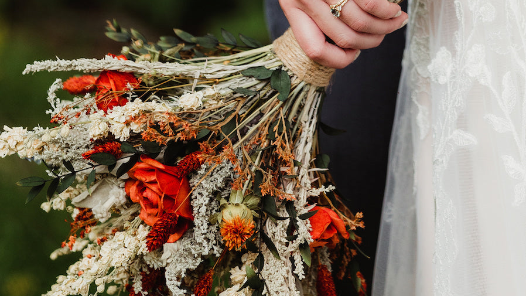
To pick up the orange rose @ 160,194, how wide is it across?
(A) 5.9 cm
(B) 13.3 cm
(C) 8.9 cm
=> (A) 5.9 cm
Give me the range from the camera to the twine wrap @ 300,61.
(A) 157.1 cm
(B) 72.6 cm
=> (B) 72.6 cm
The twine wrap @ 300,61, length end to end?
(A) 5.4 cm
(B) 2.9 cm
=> (A) 5.4 cm
